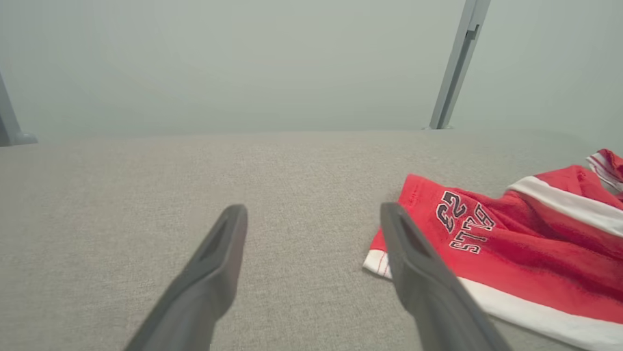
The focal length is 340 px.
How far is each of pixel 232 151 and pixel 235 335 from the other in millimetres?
263

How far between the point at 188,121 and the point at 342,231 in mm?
593

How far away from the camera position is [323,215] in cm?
32.2

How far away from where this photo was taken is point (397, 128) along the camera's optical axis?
3.018 feet

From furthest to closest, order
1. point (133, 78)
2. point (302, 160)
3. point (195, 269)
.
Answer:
point (133, 78) > point (302, 160) > point (195, 269)

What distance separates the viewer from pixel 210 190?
0.346 meters

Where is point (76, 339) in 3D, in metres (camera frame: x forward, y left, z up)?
(0.203, 0.146, -0.102)

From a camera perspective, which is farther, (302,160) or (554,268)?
(302,160)

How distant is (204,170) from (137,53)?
17.53 inches

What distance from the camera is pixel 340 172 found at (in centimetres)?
39.9

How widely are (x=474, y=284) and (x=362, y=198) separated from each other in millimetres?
135

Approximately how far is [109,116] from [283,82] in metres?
0.386

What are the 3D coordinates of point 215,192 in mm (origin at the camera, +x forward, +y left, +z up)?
(342, 97, -18)

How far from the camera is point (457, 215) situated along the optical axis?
0.302 m

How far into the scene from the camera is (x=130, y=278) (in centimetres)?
24.3

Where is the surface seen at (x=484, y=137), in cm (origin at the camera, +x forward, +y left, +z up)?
(55.2, -28.7, 6.3)

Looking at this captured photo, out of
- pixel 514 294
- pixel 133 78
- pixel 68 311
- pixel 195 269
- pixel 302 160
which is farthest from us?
pixel 133 78

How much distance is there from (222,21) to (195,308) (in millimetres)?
721

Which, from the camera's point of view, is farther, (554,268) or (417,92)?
(417,92)

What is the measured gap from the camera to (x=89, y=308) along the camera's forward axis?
0.222 metres

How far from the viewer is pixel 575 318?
0.245m

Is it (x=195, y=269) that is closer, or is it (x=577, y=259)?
(x=195, y=269)

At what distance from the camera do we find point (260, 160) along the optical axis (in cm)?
41.5
